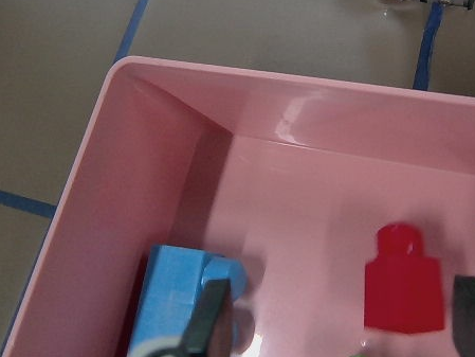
Moving the red block at <402, 272> toward the box at <277, 172>: is that a move to the left or to the right in this view?
1) right 2) left
2
Is the red block at <402, 272> less than 7.5 cm wide?
1) Yes 2) No
1
For the red block at <402, 272> to reach the box at <277, 172>, which vertical direction in the image does it need to move?
1) down 2) up
2
